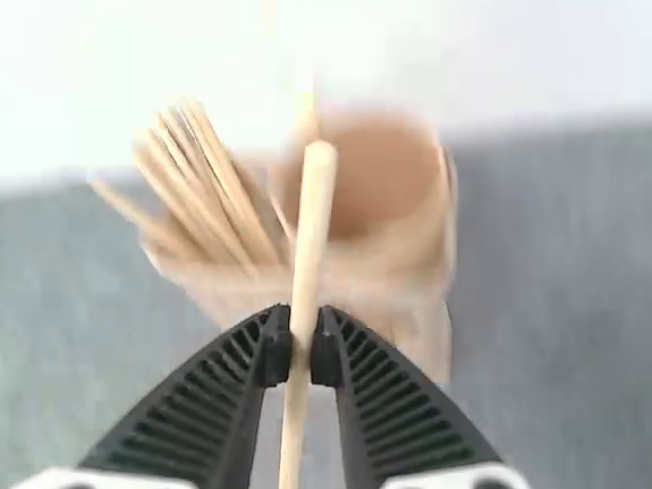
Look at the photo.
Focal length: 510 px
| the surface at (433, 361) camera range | 12.6 in. |
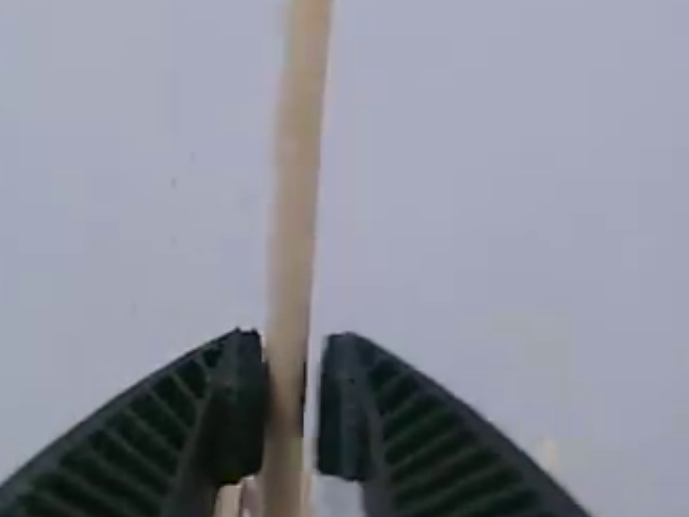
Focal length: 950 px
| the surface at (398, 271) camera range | 11.7 in. |
